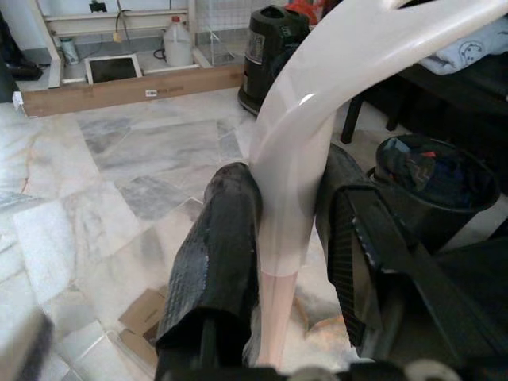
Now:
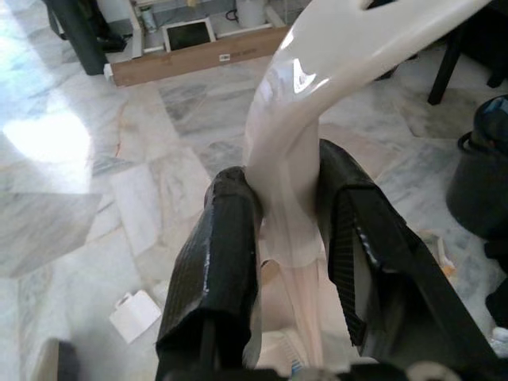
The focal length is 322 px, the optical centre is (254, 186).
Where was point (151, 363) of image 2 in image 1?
out of view
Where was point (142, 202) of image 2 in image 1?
[52, 242]
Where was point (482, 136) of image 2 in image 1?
[383, 170]
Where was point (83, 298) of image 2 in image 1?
out of view
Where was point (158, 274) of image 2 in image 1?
[68, 324]
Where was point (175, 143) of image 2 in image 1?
[95, 177]
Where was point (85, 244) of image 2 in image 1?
out of view
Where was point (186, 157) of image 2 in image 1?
[107, 192]
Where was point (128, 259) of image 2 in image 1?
[31, 309]
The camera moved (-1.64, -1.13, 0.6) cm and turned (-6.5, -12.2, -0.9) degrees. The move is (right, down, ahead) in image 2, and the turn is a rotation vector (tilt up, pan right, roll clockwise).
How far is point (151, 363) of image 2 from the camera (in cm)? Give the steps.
In image 1: out of view, so can't triangulate
Depth ≈ 75.3 cm
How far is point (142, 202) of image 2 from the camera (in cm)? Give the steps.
In image 1: (52, 242)
Lens distortion: small
Without the rotation = (52, 242) rotated by (6.5, 12.2, 0.9) degrees = (139, 199)
Shift in x = 139 - 142 = -3 px, too small to triangulate
Depth ≈ 107.8 cm
